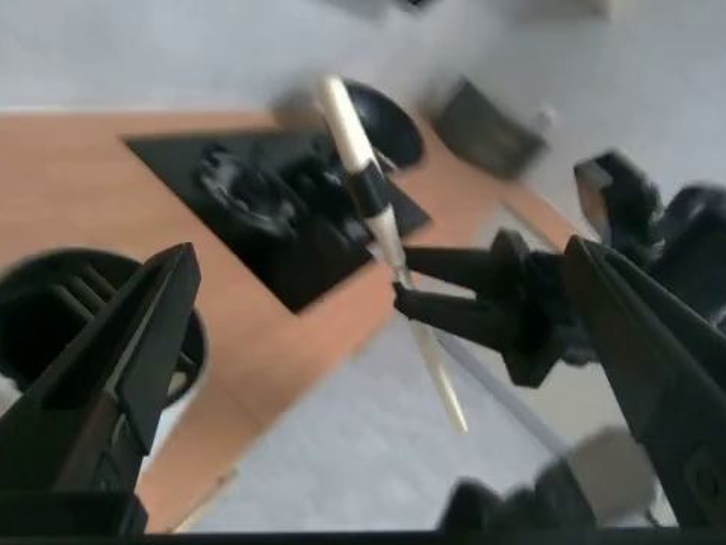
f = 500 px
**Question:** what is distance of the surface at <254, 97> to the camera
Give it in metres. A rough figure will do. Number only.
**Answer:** 1.1

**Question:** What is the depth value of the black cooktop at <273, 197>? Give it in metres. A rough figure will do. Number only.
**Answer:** 0.8

